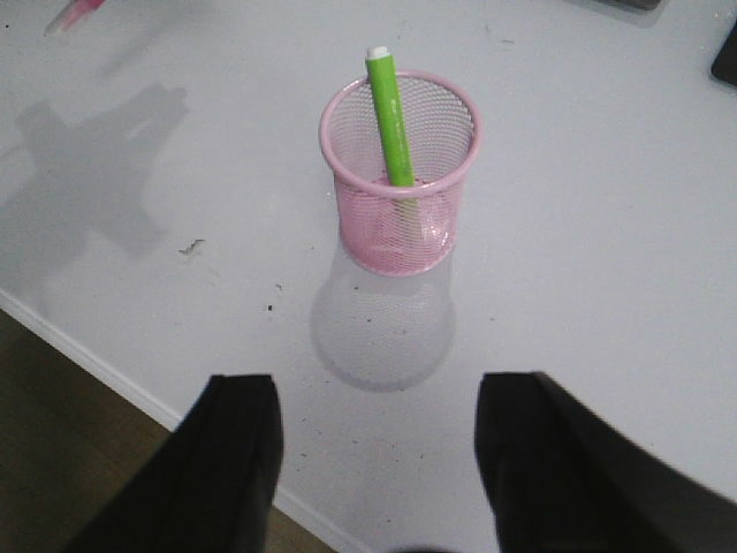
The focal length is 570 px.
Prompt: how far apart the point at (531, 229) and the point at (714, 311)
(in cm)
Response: about 12.2 cm

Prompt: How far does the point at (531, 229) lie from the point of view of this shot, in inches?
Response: about 15.5 in

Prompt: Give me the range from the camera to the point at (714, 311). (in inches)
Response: about 14.2 in

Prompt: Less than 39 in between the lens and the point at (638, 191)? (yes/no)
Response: yes

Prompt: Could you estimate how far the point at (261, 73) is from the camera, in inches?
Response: about 18.8 in

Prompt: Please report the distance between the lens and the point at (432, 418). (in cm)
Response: about 33.3 cm

